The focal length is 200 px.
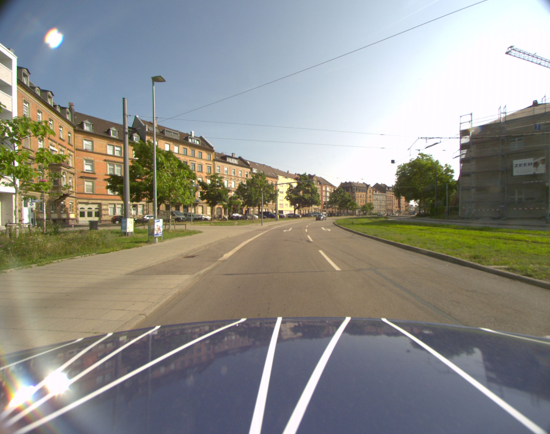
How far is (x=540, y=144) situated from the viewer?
897 inches

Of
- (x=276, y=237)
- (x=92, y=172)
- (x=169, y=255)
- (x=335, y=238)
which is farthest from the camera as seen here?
(x=92, y=172)

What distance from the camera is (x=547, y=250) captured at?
7.12 m

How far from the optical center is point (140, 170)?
2638 cm

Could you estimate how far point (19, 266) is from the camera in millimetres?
6101

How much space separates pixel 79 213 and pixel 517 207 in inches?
2539

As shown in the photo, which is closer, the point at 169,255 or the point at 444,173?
the point at 169,255

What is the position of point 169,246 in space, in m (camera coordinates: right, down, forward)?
(-5.39, 1.52, 10.53)

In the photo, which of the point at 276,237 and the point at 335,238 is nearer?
the point at 335,238

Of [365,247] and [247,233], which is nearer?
[365,247]

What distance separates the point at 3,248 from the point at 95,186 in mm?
37925

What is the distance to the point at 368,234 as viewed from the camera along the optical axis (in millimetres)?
13916

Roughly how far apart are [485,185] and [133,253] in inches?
1560

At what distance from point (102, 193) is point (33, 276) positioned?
40.5 meters

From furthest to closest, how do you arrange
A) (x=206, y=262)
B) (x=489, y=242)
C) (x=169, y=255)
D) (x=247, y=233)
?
(x=247, y=233) → (x=489, y=242) → (x=169, y=255) → (x=206, y=262)

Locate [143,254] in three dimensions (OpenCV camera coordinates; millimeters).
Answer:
(-5376, 1529, 8467)

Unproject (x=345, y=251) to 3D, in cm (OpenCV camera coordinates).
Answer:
(302, 150, 863)

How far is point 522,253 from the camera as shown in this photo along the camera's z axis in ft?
21.0

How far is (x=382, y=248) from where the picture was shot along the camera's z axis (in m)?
9.14

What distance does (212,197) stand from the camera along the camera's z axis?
35869mm

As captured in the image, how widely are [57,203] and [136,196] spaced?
12.5 m

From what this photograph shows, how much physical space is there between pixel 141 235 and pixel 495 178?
41.4 m

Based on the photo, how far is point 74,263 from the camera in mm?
6740
